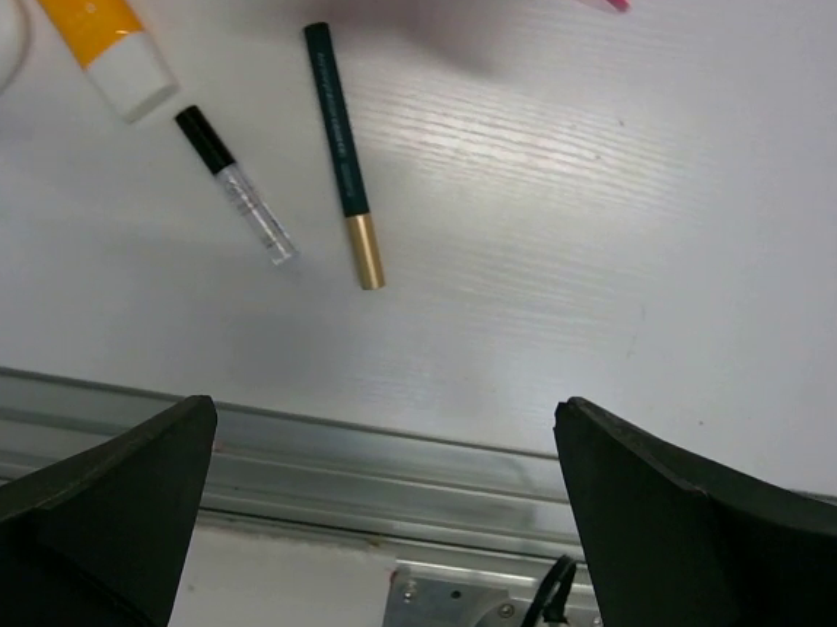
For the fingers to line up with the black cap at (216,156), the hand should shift 3.3 inches left.
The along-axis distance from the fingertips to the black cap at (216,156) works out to 6.6 inches.
